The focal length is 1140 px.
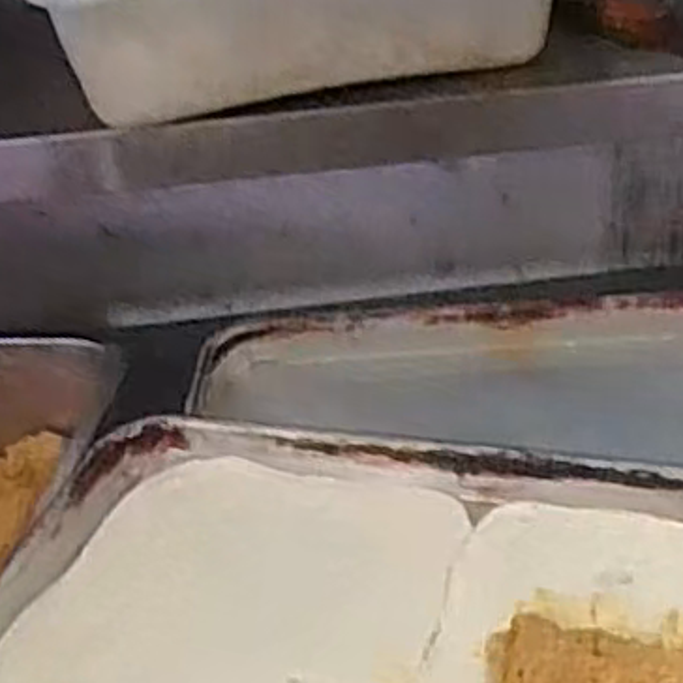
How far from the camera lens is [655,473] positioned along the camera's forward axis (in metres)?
0.55

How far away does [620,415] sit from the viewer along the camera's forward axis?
0.69m

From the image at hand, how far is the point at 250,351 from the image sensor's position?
742 millimetres

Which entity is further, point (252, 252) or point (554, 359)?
point (252, 252)

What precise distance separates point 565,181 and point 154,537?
69.1 centimetres

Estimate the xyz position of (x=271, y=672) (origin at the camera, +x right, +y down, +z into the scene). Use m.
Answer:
(-0.032, 0.148, 0.503)

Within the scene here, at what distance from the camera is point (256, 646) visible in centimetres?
51.7

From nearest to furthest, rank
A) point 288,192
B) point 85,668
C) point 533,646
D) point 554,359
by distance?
point 533,646 → point 85,668 → point 554,359 → point 288,192

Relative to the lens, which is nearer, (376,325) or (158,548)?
(158,548)

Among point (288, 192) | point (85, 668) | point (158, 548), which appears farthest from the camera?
point (288, 192)

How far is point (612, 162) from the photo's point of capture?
1.12 meters

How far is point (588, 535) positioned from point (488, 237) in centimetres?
65.8

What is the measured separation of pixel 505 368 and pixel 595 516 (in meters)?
0.19

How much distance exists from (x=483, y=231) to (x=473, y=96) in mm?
352

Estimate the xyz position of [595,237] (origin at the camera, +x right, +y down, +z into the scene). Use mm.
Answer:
(260, -106, 1161)

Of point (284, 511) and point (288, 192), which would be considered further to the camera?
point (288, 192)

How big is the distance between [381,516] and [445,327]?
0.687 ft

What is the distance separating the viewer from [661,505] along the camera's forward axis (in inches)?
21.58

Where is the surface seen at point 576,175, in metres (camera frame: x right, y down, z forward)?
(0.233, -0.164, 1.131)

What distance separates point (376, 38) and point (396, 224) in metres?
0.43

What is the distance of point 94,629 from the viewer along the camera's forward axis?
0.54 metres

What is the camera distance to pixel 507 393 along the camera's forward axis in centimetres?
72.5

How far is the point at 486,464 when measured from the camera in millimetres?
572
